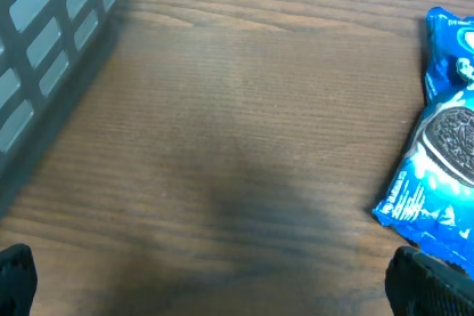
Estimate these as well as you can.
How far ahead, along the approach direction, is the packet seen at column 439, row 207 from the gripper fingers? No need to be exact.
8 cm.

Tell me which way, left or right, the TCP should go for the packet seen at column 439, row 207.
Right.

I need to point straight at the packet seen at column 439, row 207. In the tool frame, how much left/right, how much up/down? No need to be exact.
12 cm right, 4 cm down.

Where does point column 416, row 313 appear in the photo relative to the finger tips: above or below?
Below.

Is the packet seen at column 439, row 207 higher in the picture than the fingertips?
Yes.

